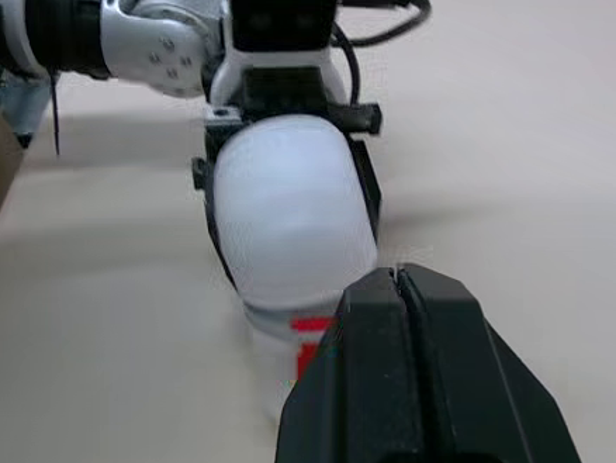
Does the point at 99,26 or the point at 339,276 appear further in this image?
the point at 99,26

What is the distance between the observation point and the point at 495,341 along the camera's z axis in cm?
6.9

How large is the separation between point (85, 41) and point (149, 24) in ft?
0.123

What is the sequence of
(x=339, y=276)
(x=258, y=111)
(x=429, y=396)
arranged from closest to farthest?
(x=429, y=396), (x=339, y=276), (x=258, y=111)

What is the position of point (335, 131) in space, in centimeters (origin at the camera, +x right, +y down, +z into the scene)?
(1.0, -3.5, 19.2)

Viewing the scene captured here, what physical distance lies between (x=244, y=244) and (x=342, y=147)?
49mm

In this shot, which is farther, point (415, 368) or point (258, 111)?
point (258, 111)

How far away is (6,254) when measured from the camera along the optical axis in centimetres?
31.2

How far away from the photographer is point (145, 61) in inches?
12.05

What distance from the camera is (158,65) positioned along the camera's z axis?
30.6cm

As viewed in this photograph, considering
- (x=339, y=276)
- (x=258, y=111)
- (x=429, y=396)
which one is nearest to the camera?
(x=429, y=396)

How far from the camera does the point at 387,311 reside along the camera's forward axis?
72 mm

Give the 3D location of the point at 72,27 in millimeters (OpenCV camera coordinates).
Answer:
(-123, -107, 299)

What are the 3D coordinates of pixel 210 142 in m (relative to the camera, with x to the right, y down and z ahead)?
(-0.040, -0.037, 0.234)

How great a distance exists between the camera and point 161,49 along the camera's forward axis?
0.300 metres

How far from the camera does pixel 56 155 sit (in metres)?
0.396

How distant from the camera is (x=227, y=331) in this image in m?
0.257

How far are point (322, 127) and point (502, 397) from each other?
5.53 inches

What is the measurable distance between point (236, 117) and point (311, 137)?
0.194 feet

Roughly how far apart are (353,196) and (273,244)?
3.1 cm

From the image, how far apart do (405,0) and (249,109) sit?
7.9cm

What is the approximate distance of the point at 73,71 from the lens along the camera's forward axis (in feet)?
1.044

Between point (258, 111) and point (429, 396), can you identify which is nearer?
point (429, 396)
